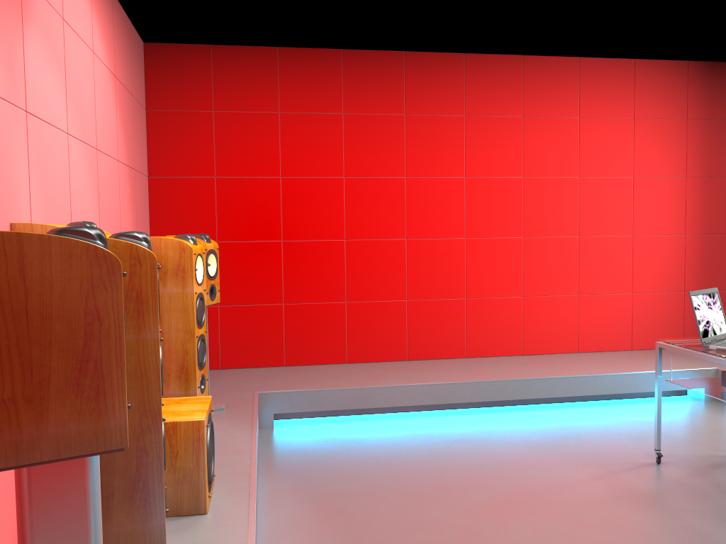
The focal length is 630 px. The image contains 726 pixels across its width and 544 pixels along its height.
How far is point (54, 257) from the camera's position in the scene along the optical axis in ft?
3.59

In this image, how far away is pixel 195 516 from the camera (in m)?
2.33

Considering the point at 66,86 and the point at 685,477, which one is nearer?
the point at 66,86

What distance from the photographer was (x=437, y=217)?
5.13 m

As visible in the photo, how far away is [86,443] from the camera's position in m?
1.13

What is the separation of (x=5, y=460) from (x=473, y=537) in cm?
207

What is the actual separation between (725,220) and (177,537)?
5.31 m

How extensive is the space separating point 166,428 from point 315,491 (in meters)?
1.11

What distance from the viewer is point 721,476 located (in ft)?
10.8

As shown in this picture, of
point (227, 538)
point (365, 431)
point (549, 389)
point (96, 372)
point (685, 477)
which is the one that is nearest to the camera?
point (96, 372)

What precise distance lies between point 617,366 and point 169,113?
3926mm

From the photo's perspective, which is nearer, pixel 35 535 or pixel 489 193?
pixel 35 535

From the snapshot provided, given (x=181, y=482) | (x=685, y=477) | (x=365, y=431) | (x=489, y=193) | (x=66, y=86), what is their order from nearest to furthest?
(x=181, y=482) → (x=66, y=86) → (x=685, y=477) → (x=365, y=431) → (x=489, y=193)

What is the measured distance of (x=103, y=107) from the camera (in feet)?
11.3

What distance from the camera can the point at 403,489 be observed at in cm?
317

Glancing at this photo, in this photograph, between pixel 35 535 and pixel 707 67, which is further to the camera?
pixel 707 67

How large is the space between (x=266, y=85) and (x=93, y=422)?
4108 millimetres

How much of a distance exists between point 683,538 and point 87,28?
3619 mm

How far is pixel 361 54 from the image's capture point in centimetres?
497

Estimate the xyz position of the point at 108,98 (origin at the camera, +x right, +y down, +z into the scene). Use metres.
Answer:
(-1.44, -0.98, 3.55)

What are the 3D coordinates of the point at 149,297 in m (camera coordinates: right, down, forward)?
(-0.55, 0.07, 1.63)

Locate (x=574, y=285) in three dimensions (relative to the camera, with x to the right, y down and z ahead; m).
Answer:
(1.80, 0.12, 5.36)

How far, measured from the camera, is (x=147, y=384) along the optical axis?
1640mm
